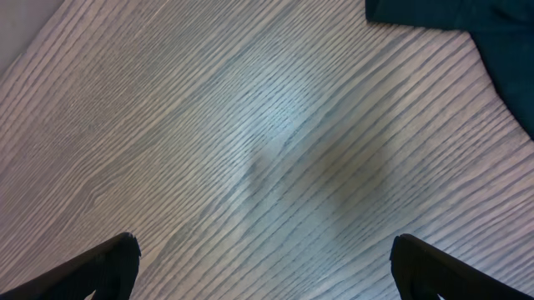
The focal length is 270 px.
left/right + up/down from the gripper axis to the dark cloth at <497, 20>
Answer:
You'd move 18.0 centimetres right and 7.5 centimetres up.
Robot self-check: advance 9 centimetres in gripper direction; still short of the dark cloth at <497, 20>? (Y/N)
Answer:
Y.
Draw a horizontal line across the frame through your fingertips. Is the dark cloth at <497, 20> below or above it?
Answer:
The dark cloth at <497, 20> appears above the fingertips in the frame.
